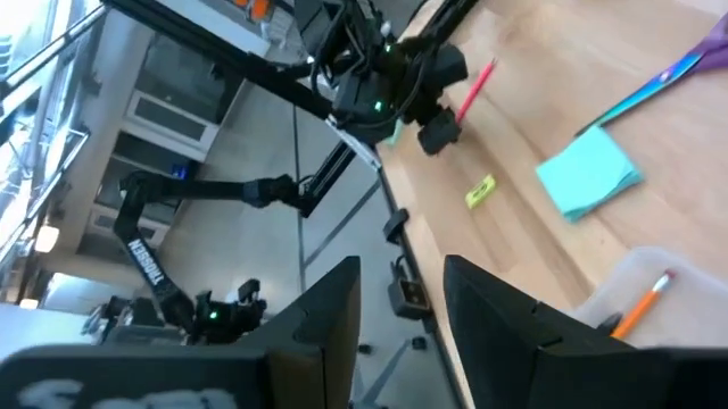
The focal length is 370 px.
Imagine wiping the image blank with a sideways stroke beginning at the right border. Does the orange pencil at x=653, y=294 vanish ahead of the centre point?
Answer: yes
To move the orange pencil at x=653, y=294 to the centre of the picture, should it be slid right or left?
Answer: left
